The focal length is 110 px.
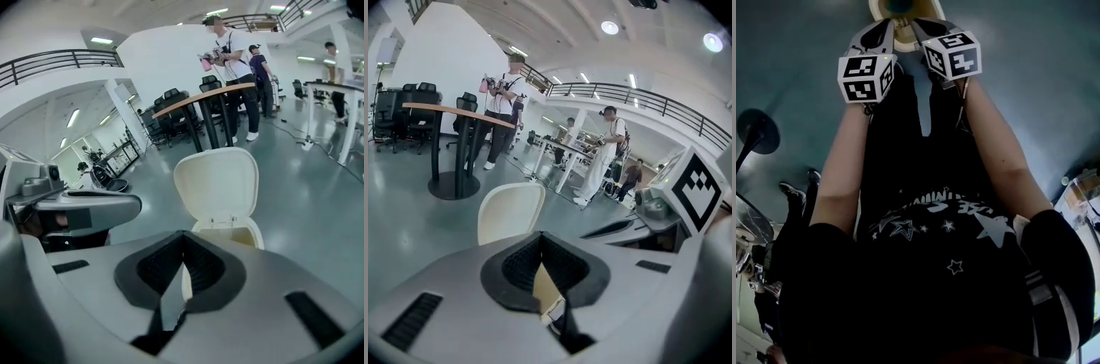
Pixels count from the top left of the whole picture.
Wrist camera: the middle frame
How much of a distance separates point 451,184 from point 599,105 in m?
4.485

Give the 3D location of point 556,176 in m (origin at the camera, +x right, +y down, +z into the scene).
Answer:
(0.163, -0.128, 2.584)

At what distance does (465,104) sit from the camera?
1.470 meters

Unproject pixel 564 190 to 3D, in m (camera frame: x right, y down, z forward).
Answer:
(0.276, 0.154, 2.027)

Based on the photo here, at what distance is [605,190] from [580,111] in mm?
3001

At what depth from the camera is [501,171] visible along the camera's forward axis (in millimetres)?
1638

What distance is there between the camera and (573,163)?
1.608 m

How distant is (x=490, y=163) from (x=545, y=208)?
1090mm

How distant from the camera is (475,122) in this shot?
0.894 m

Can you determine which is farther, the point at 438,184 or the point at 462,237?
the point at 438,184

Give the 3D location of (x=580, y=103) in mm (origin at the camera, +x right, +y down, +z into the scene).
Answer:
(1209, -2994, 3553)

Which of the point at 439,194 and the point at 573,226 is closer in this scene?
the point at 439,194

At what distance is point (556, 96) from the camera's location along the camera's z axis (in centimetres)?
399.1

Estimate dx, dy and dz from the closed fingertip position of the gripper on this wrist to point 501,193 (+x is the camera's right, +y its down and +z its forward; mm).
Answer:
(-95, -29, 93)

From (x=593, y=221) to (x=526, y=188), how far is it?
150.3 cm

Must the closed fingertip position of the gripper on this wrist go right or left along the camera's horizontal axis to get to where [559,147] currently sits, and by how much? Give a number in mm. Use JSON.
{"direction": "right", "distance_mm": 164}

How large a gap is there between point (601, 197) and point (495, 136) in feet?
8.745

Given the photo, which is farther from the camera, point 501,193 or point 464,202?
point 464,202

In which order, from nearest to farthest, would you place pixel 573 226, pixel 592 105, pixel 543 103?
pixel 573 226 < pixel 592 105 < pixel 543 103

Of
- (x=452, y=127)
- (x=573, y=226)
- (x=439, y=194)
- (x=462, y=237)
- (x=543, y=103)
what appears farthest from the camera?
(x=543, y=103)

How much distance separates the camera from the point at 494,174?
1.473m

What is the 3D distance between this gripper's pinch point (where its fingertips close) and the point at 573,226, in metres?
1.207

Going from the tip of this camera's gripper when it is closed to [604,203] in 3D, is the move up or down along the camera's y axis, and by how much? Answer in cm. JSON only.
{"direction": "down", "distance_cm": 42.6}

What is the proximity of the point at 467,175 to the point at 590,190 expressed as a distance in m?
1.781

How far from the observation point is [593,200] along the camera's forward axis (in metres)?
2.176

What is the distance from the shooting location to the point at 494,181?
1329mm

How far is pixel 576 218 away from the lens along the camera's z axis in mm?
1357
